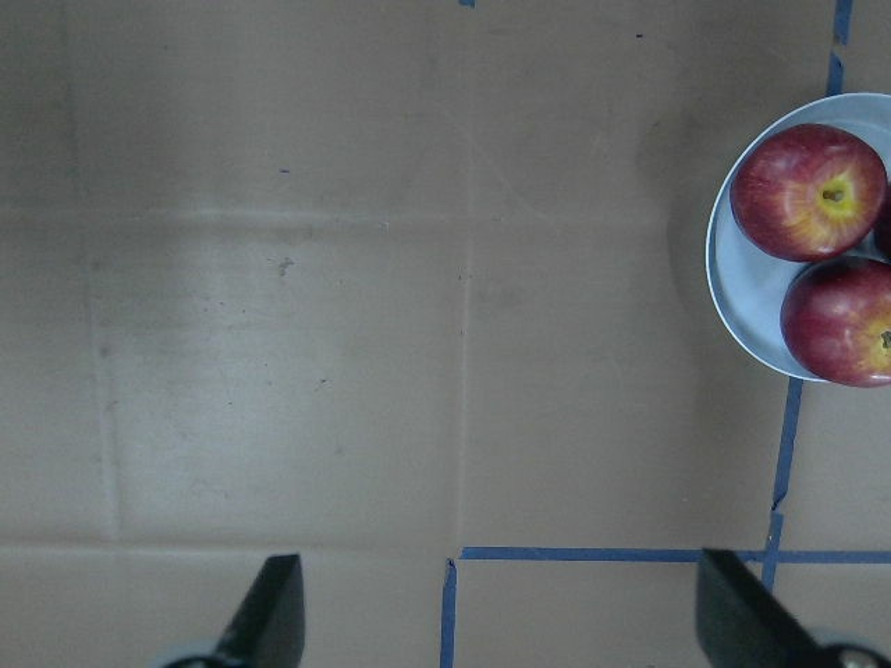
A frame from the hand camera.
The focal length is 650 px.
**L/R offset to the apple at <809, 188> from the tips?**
Right 7.2 inches.

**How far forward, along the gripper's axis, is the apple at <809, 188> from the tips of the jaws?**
8.2 inches.

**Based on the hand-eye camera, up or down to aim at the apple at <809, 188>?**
Up.

